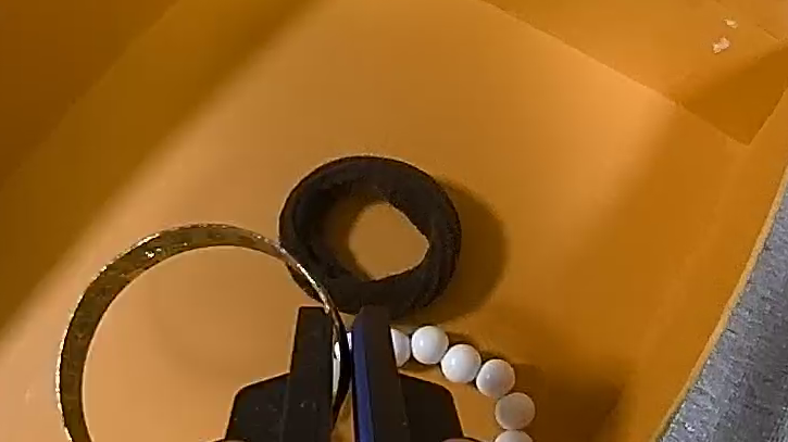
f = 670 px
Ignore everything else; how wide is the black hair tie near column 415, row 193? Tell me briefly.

Maybe 0.047m.

